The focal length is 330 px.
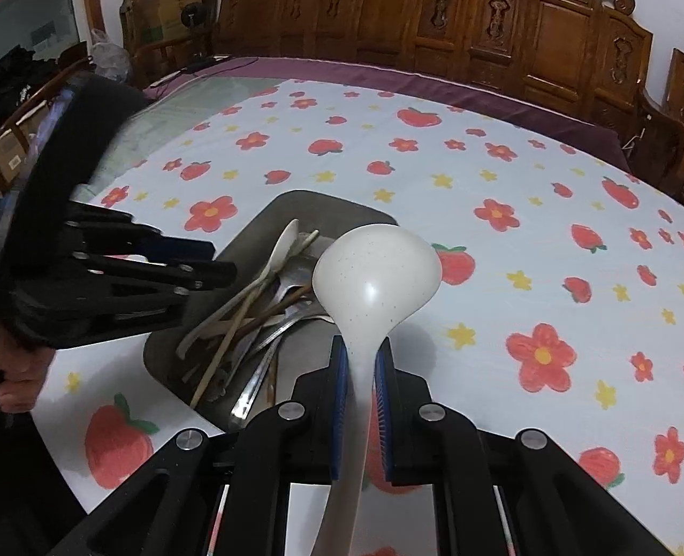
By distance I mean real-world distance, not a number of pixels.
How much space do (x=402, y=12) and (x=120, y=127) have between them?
1365mm

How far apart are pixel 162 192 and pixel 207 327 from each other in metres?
0.27

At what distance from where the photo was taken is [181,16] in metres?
1.21

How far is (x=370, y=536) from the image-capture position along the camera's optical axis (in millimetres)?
164

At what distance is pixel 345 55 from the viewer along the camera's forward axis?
1.20 meters

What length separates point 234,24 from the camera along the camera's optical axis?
137.0cm

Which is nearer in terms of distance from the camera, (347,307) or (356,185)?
(347,307)

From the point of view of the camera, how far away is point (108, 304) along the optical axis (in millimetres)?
106

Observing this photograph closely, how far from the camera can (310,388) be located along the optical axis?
9.2 cm

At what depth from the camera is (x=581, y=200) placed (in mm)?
369

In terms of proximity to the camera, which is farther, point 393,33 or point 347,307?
point 393,33

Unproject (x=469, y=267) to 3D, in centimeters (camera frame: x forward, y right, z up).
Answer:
(30.2, 12.3, 0.9)

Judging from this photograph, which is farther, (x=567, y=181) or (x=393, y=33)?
(x=393, y=33)

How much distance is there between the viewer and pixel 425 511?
17.2 centimetres

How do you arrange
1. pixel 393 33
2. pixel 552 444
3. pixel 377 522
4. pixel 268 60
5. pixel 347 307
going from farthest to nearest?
pixel 268 60
pixel 393 33
pixel 377 522
pixel 347 307
pixel 552 444

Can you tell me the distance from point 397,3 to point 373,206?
118.6 centimetres

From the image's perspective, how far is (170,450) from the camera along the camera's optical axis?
0.06 meters

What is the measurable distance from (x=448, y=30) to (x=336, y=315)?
130.2 cm

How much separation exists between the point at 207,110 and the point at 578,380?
790mm

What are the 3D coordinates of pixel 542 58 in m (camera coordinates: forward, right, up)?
(0.807, 0.697, 0.772)

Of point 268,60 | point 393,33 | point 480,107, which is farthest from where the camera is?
point 268,60

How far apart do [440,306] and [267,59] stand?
1592 mm

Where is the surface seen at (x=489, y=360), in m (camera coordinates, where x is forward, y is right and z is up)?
(0.239, 0.117, -0.067)
